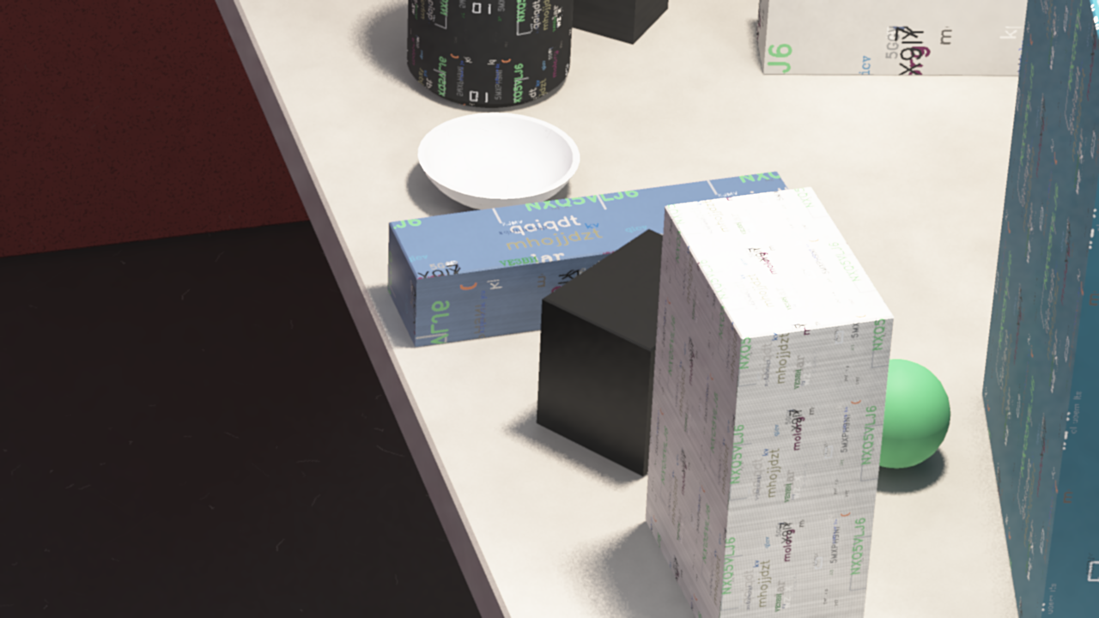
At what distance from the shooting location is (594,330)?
6.102ft

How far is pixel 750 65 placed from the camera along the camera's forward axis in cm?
217.9

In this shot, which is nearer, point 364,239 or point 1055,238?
point 1055,238

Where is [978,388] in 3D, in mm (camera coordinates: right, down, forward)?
(196, 36, 1948)

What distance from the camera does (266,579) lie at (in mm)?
3281

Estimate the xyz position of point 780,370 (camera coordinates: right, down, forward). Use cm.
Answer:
(9.2, 2.4, 170.0)

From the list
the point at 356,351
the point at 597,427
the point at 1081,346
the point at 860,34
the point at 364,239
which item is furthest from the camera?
the point at 356,351

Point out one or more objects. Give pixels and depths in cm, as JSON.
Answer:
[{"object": "box", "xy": [766, 408], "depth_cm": 170.9}]

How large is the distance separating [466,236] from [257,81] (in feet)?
0.849

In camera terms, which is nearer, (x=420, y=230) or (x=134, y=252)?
(x=420, y=230)

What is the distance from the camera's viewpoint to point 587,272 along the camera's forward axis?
189.0 cm

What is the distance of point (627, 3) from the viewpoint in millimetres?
2181

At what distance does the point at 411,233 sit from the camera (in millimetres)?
1966

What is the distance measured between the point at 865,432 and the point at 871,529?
0.167 feet

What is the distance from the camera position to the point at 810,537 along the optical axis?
5.754ft

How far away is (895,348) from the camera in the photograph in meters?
1.972

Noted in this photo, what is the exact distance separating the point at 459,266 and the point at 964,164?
0.300 m

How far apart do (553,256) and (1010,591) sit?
277mm
